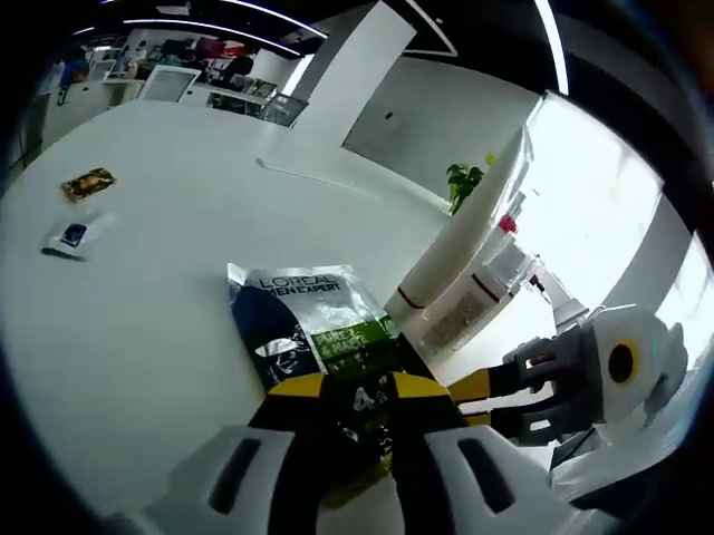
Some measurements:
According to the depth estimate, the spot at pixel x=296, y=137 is 0.7 m from the camera.
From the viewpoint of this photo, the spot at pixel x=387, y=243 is 0.3 m away.
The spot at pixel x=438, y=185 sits 2.5 m from the camera.
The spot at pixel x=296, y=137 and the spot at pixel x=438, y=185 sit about 2.2 m from each other.
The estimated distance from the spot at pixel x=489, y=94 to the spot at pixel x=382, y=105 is 1.6 m.
